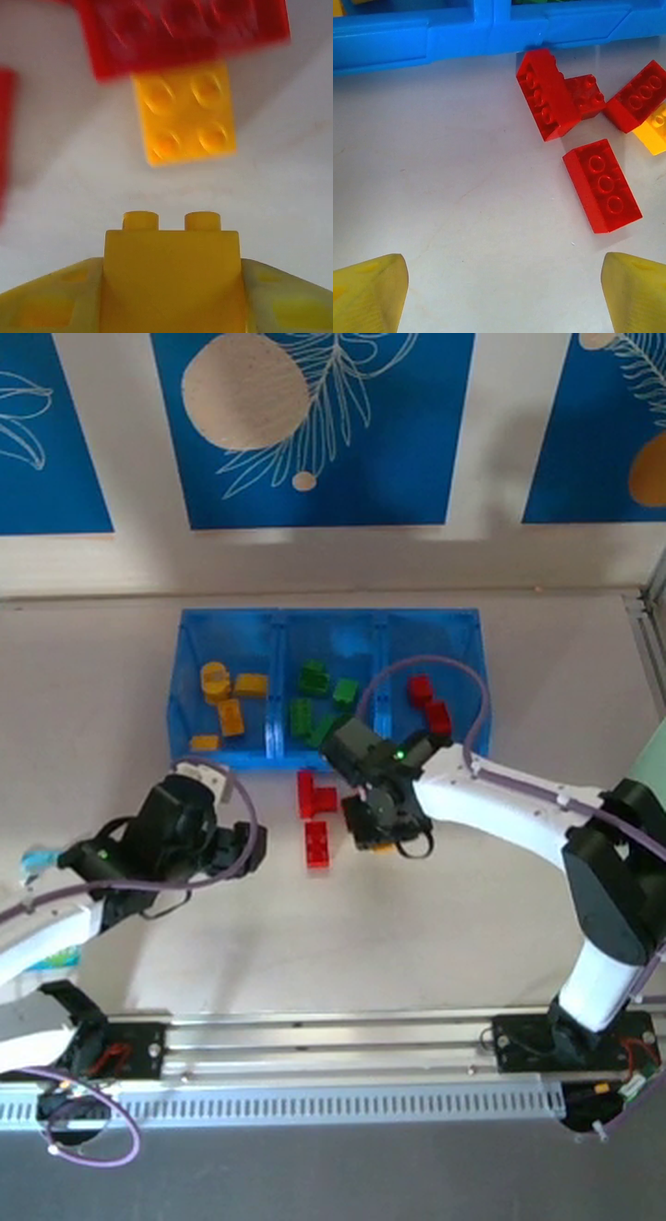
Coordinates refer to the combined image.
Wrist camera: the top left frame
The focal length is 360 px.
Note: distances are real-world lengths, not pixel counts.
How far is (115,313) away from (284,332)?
3.9 cm

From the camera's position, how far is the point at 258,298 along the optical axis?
2.90 inches

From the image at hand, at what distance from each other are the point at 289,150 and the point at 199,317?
3.35 inches

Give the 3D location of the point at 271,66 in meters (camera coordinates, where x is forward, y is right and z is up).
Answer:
(0.137, 0.040, 0.038)

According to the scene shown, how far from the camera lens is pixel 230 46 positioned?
0.115m

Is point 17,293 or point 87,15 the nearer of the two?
point 17,293

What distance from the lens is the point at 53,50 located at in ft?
0.449

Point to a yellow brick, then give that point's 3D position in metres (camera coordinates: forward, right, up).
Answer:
(170, 283), at (0.085, 0.001, -0.027)

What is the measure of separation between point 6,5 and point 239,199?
0.118m

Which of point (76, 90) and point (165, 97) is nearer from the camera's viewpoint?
point (165, 97)

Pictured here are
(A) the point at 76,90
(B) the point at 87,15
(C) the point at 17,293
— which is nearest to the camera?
(C) the point at 17,293

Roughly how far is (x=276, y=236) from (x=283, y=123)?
0.049 meters

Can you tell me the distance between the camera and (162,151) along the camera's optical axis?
0.412ft

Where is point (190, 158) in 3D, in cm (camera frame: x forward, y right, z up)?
(12.6, 0.8, 0.3)

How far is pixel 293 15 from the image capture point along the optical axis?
0.132m

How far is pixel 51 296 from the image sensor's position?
7.3 cm

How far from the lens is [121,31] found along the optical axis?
11.4cm

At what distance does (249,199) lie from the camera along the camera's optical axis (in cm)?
15.1
